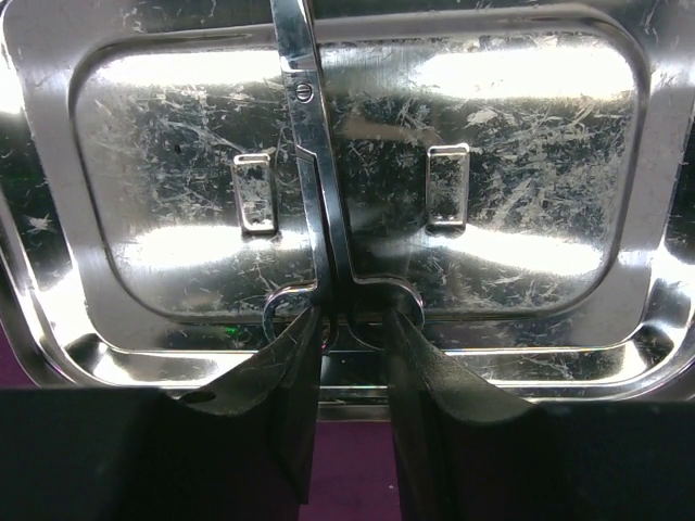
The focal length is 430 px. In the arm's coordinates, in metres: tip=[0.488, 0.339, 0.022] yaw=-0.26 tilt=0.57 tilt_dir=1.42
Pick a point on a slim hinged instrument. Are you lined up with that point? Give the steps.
Slim hinged instrument: pixel (316, 163)
Going straight down, the gripper lands at: (352, 317)
Offset right in the picture ≈ -0.011 m
Offset up in the picture ≈ 0.053 m
Picture right, in the arm's axes = (cos(yaw), sin(yaw)) = (cos(-0.26), sin(-0.26)) = (0.966, -0.257)
Picture up, in the arm's axes = (-sin(yaw), cos(yaw)) = (0.257, 0.966)
Move = offset right * picture right + offset up * picture up = -0.011 * (0.966, -0.257) + 0.053 * (0.257, 0.966) = (0.003, 0.054) m
Target = tip + move = (0.488, 0.339) + (0.003, 0.054) = (0.491, 0.393) m
Length of the move = sqrt(0.003^2 + 0.054^2) = 0.054 m
Lined up (within 0.02 m)? 0.054 >= 0.02, so no
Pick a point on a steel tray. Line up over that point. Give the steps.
Steel tray: pixel (657, 217)
Going straight down, the gripper lands at: (352, 317)
Offset right in the picture ≈ 0.096 m
Offset up in the picture ≈ 0.038 m
Picture right, in the arm's axes = (cos(yaw), sin(yaw)) = (cos(-0.26), sin(-0.26)) = (0.966, -0.257)
Picture up, in the arm's axes = (-sin(yaw), cos(yaw)) = (0.257, 0.966)
Move = offset right * picture right + offset up * picture up = 0.096 * (0.966, -0.257) + 0.038 * (0.257, 0.966) = (0.103, 0.012) m
Target = tip + move = (0.488, 0.339) + (0.103, 0.012) = (0.591, 0.351) m
Length of the move = sqrt(0.103^2 + 0.012^2) = 0.104 m
Already lined up (within 0.02 m)? 0.104 >= 0.02, so no
